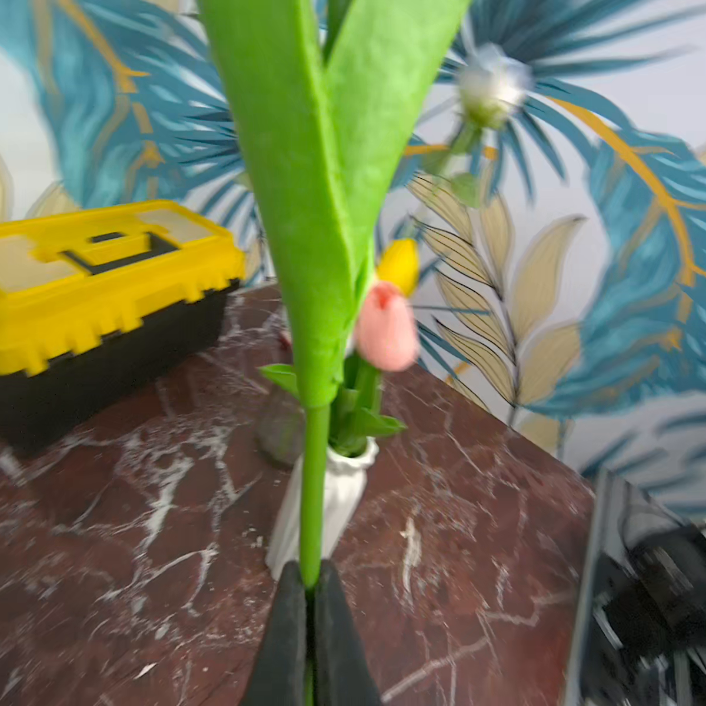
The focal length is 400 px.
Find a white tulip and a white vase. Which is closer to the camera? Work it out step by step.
White tulip: pixel (495, 79), depth ≈ 40.0 cm
White vase: pixel (346, 479), depth ≈ 31.8 cm
Comparison: 31.8 < 40.0
Answer: white vase
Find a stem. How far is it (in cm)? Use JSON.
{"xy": [319, 413], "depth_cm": 7.6}
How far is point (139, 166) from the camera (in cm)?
58.5
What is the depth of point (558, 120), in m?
0.612
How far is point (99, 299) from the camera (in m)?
0.403
